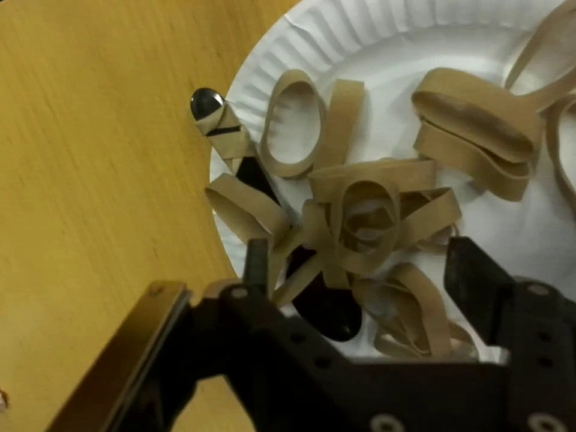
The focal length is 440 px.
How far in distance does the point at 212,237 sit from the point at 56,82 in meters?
0.128

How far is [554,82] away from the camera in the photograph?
0.170 meters

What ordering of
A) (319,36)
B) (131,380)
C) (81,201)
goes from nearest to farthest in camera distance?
1. (131,380)
2. (319,36)
3. (81,201)

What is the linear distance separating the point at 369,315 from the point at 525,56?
0.477 ft

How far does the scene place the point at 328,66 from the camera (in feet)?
0.653

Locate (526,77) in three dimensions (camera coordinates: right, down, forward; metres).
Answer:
(0.096, -0.056, 0.178)

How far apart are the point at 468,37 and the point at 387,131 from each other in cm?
5.0

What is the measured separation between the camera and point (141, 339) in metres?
0.099

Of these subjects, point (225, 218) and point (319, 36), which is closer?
point (319, 36)

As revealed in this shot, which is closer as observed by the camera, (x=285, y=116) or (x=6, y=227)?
(x=285, y=116)

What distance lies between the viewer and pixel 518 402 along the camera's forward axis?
0.073m

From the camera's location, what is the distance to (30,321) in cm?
36.3

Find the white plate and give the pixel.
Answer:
(494,252)

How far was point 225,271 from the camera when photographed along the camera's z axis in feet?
0.904

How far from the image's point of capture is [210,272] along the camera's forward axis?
0.919ft

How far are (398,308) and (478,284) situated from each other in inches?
3.93

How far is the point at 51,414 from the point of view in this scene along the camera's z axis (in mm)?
417

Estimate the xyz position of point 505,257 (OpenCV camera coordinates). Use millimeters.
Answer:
(105, 20, 214)

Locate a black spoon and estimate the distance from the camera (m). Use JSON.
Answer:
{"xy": [329, 315], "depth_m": 0.246}
